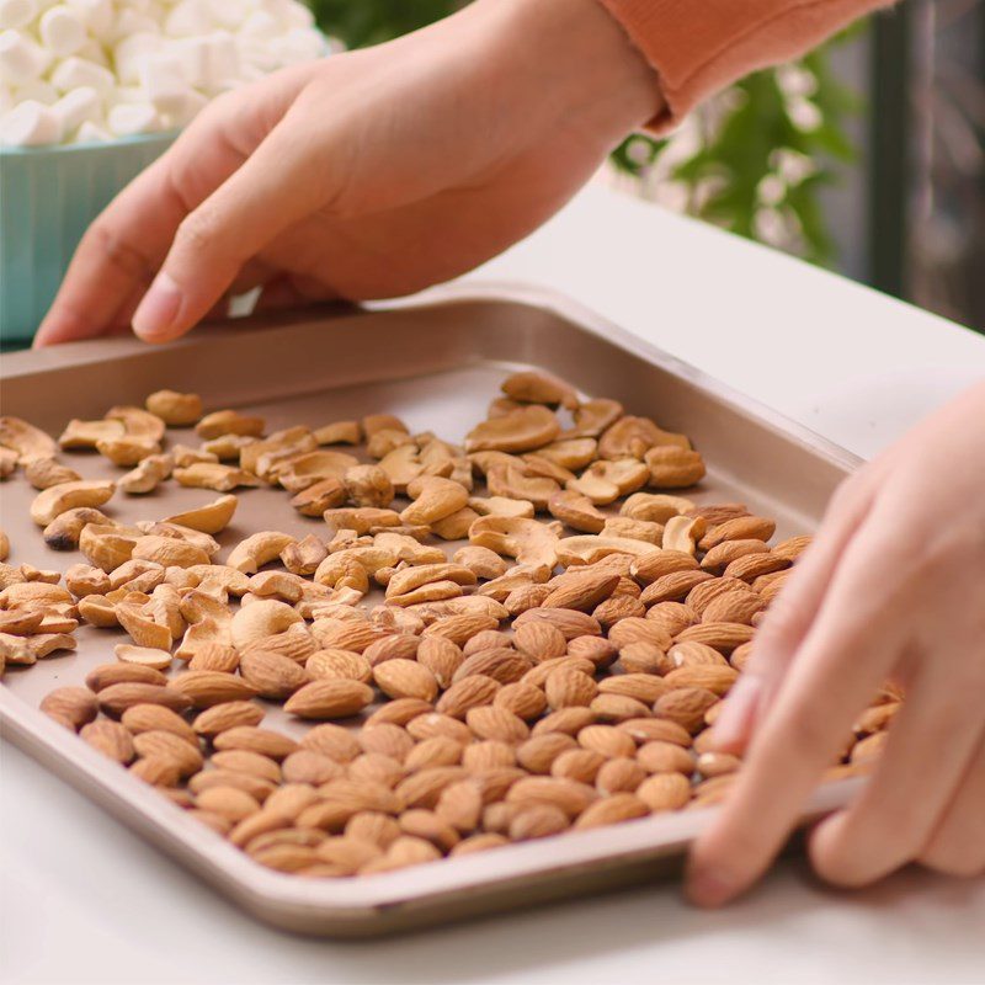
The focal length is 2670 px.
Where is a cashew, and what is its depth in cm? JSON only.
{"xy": [599, 548], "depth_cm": 67.2}
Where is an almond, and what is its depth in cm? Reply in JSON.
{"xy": [329, 699], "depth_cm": 58.4}
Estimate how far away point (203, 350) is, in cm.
79.7
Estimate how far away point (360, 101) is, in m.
0.771
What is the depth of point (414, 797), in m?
0.546
